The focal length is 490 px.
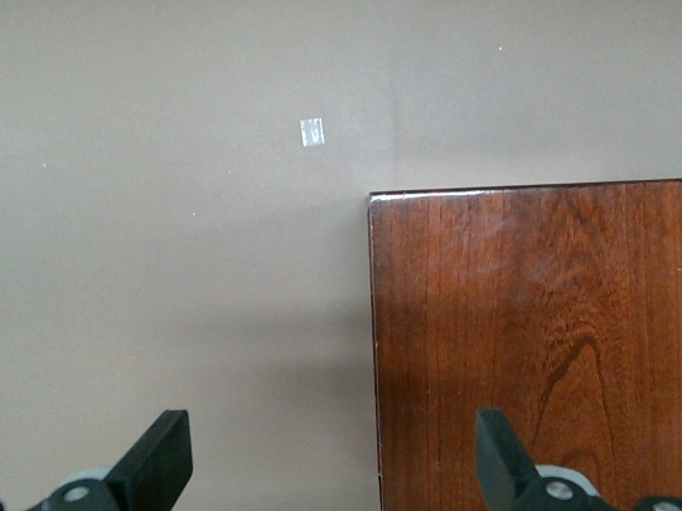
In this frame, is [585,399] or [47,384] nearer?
[585,399]

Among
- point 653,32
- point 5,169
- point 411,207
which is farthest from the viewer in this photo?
point 5,169

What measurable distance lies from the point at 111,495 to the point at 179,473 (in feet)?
0.131

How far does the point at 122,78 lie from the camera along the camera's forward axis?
0.553 meters

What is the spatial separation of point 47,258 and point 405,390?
1.512ft

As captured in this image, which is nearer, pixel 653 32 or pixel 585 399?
pixel 585 399

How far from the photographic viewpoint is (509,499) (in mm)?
114

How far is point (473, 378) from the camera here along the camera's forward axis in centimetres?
36.4

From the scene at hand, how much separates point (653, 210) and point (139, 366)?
0.554 m

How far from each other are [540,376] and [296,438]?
13.14 inches

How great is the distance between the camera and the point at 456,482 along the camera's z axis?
1.223 ft

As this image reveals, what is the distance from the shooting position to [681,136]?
0.542 m

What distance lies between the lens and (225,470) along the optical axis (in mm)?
600

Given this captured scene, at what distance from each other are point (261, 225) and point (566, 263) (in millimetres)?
336

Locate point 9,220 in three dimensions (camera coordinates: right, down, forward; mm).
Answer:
(-391, -41, 576)

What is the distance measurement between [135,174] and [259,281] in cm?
18.9

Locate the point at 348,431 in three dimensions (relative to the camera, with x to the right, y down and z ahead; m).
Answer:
(0.009, 0.213, 0.589)

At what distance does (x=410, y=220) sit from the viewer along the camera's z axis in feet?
1.156

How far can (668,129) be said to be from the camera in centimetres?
54.2

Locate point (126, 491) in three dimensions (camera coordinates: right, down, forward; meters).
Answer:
(-0.051, 0.057, 0.116)

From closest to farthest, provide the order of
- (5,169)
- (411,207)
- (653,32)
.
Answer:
1. (411,207)
2. (653,32)
3. (5,169)

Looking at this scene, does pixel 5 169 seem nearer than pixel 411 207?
No

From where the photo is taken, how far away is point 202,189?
56.4cm
